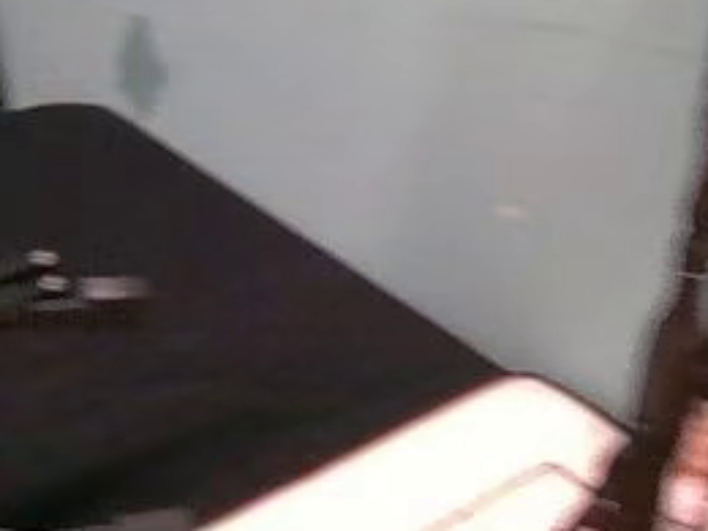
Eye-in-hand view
Is it more than 1000 mm from the camera to point [102, 118]?
[A] Yes
[B] No
-> B
Along the viewing direction, how far away is point [129, 129]?
[A] 730 mm
[B] 1162 mm
-> A
More than 1000 mm between the camera and point [23, 202]?
[A] No
[B] Yes
-> A
Which sits further from the lens, point [535, 472] or point [382, 303]?
[A] point [535, 472]
[B] point [382, 303]
-> B
What depth does the camera see point [409, 268] at?
[A] 895 mm
[B] 554 mm
[C] 343 mm
-> B
